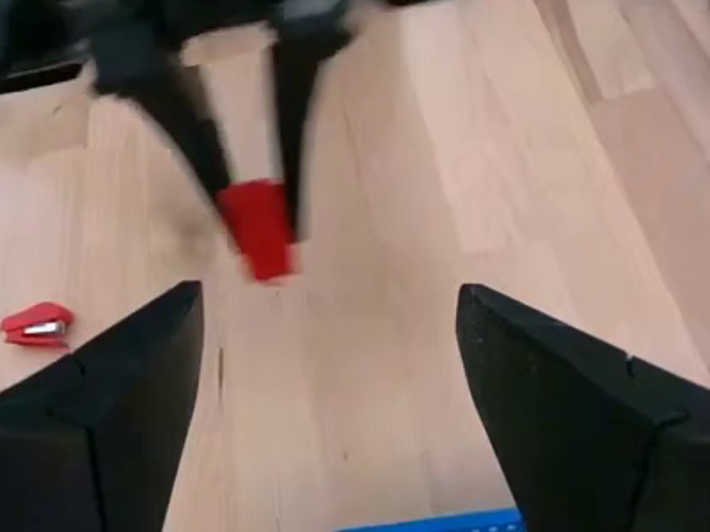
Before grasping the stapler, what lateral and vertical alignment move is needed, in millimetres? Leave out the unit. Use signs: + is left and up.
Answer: +156, -125
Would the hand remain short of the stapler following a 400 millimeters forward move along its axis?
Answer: No.
